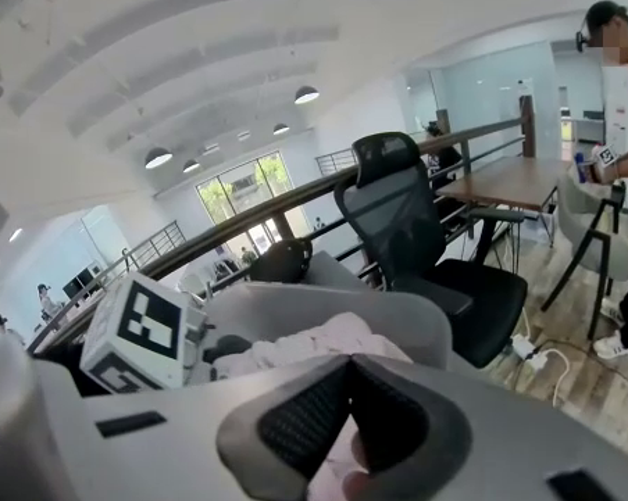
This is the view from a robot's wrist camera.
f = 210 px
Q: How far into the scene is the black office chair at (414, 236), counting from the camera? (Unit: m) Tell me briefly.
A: Depth: 0.85 m.
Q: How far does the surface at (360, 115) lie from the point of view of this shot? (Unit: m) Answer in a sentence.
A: Its depth is about 4.30 m.
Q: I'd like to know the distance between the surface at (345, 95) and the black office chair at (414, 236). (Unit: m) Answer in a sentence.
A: The distance is about 4.98 m.
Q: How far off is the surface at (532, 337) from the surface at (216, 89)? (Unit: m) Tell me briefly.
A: roughly 6.00 m
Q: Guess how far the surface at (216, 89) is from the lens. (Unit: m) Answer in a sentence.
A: I'd say 3.77 m.
